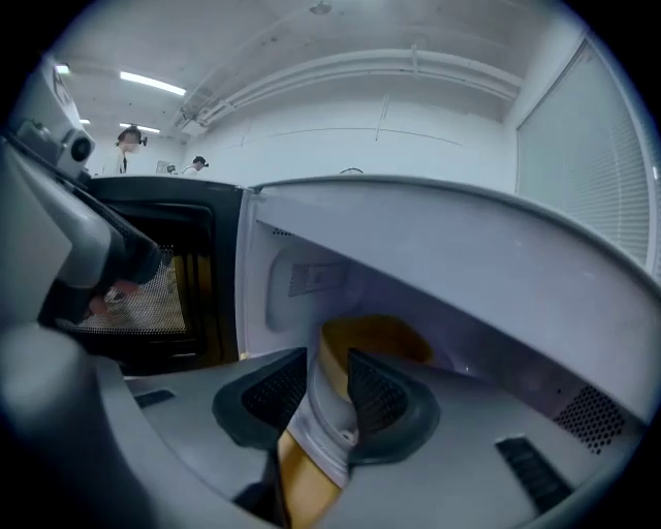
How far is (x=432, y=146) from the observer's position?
3.767ft

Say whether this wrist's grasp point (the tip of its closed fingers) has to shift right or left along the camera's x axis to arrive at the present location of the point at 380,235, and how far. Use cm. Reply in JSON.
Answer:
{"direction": "right", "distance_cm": 2.4}

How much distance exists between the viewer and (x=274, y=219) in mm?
107

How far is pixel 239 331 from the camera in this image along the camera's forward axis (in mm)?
164

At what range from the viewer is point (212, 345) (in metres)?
0.152

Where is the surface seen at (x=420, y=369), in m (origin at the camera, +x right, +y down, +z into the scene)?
(0.046, 0.052, 0.065)

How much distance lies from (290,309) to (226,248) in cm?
12.8

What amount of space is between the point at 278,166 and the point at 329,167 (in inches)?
31.90

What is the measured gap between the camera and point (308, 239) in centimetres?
8.1

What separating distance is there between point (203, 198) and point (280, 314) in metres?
0.164

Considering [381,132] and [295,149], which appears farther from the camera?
[295,149]

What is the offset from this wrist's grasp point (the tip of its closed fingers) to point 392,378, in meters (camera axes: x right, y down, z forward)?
(0.035, -0.003, -0.047)

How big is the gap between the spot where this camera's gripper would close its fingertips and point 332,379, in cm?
9.3

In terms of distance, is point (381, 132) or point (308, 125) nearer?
point (381, 132)

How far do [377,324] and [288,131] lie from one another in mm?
2608

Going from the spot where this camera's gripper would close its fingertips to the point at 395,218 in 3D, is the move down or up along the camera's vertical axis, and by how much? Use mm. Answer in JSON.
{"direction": "up", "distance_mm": 69}

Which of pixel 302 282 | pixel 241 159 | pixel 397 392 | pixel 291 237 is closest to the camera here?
pixel 397 392

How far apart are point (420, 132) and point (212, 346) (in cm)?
209.3

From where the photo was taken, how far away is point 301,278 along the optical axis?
8.85 inches

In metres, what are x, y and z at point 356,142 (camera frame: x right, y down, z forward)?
(0.292, -1.395, 1.439)

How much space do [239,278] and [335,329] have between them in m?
0.133

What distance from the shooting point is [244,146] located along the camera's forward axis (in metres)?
2.117

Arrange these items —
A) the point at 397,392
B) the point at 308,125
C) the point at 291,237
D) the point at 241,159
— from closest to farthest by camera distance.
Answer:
the point at 397,392, the point at 291,237, the point at 308,125, the point at 241,159

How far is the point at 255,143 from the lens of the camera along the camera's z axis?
79.06 inches

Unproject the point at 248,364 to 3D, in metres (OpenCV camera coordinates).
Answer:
(-0.046, 0.054, 0.074)

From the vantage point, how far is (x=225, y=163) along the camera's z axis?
2.357 m

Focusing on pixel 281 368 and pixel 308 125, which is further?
pixel 308 125
